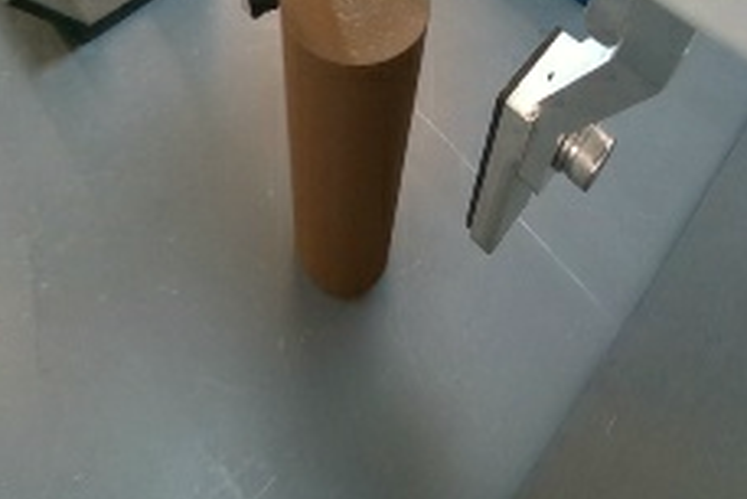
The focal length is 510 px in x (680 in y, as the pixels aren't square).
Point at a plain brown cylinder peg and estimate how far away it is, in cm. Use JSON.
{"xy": [353, 8], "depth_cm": 13.2}
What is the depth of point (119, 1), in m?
0.266
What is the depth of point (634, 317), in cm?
19.7
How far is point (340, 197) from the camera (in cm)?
15.9
